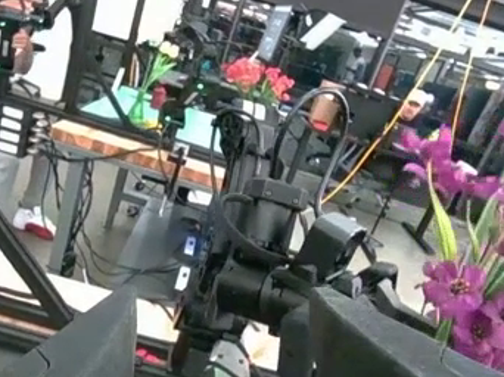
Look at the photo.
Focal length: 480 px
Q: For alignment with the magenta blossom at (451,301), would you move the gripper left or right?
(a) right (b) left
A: a
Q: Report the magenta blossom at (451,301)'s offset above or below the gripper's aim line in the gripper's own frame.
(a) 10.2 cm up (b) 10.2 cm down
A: b
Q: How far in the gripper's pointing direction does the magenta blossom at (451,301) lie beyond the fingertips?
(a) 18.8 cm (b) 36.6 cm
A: a
